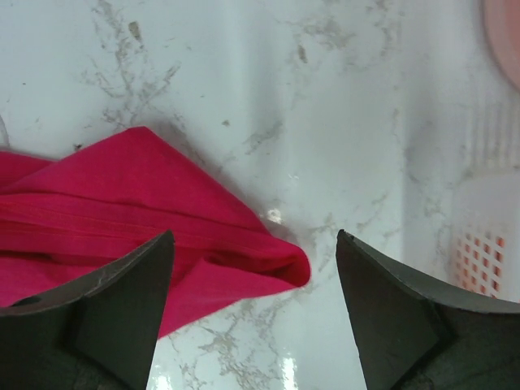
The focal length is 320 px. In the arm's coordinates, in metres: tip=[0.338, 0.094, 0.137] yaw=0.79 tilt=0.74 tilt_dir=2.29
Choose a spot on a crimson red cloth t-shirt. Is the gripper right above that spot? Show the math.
Crimson red cloth t-shirt: at (76, 211)
Going straight down, the gripper lands at: (246, 204)
Offset right in the picture ≈ -0.125 m
Offset up in the picture ≈ -0.002 m
Picture right, in the arm's axes = (cos(yaw), sin(yaw)) = (cos(0.79), sin(0.79)) = (0.704, 0.710)
Picture up, in the arm's axes = (-sin(yaw), cos(yaw)) = (-0.710, 0.704)
Move = offset right · picture right + offset up · picture up = -0.125 · (0.704, 0.710) + (-0.002) · (-0.710, 0.704) = (-0.087, -0.090) m
New position = tip + move = (0.338, 0.094) + (-0.087, -0.090) = (0.251, 0.004) m
Length of the move = √((-0.087)² + (-0.090)²) = 0.125 m
Lined up (within 0.02 m)? 0.125 ≥ 0.02, so no
